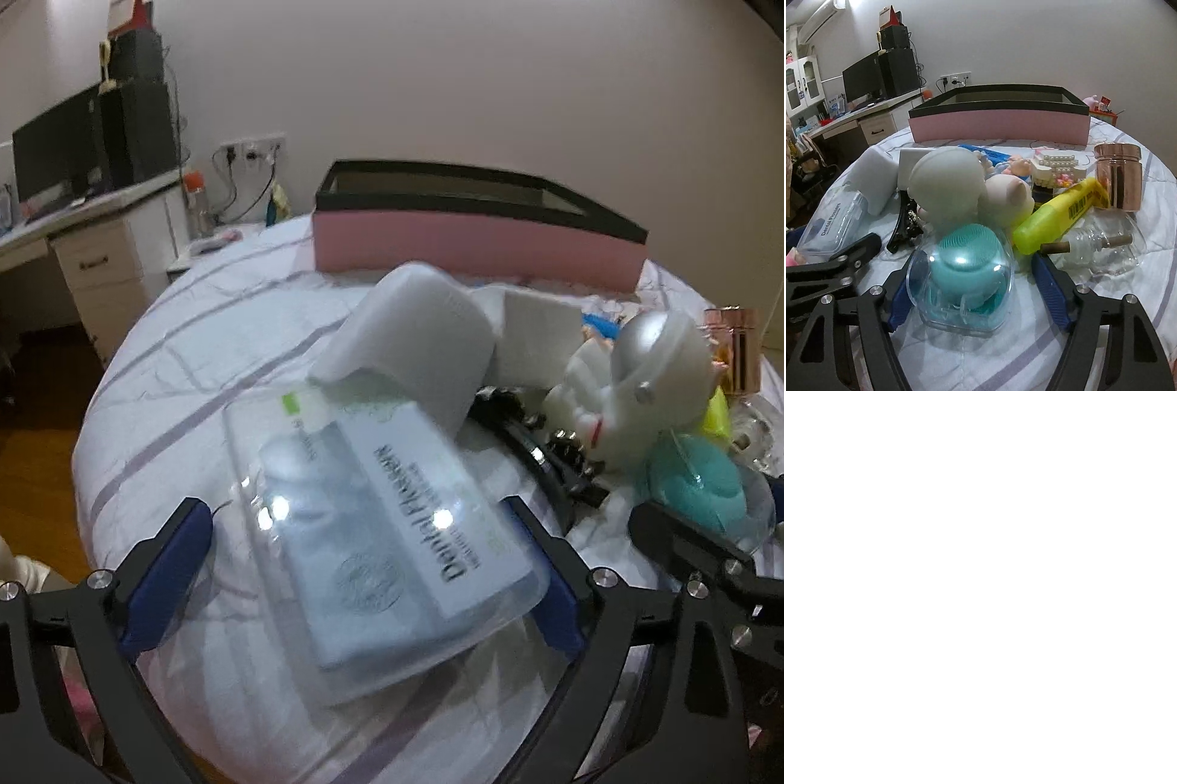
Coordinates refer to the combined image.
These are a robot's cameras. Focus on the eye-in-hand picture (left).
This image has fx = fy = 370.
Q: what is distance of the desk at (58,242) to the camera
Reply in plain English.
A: About 665 millimeters.
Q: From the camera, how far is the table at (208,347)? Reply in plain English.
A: That's 175 millimeters.
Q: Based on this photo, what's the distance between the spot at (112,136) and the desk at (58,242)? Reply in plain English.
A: Roughly 364 millimeters in a straight line.
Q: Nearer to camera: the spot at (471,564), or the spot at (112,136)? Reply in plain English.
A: The spot at (471,564) is nearer.
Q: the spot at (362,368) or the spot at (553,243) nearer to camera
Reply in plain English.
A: The nearer one is the spot at (362,368).
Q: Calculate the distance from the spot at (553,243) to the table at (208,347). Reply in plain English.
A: Straight line: 249 millimeters.
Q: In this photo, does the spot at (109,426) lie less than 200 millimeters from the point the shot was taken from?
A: Yes
